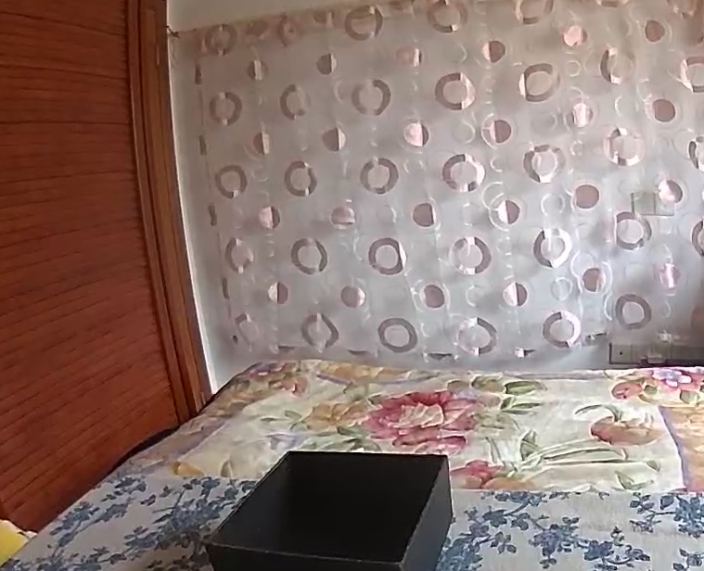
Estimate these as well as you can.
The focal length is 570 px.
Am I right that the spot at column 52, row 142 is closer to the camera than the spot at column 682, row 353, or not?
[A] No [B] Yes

B

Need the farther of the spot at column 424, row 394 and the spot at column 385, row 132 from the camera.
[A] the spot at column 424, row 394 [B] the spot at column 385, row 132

B

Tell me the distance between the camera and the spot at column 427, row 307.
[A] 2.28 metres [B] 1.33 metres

A

